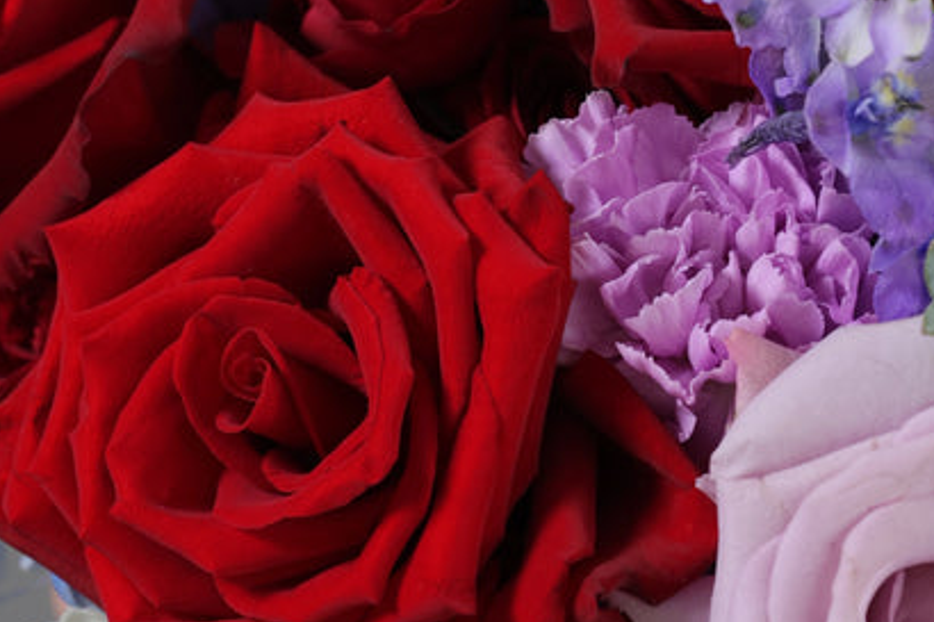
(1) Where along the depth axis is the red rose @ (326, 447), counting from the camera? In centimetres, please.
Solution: Roughly 42.3 cm.
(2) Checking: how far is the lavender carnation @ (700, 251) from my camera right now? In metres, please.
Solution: I'd say 0.428 m.
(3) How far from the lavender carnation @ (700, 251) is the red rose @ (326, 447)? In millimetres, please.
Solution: They're about 65 mm apart.
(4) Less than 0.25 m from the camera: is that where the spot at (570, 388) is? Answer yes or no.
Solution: No
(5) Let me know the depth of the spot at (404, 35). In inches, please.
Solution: 18.7 in or so.
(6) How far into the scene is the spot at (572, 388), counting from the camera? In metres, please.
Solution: 0.429 m or so.
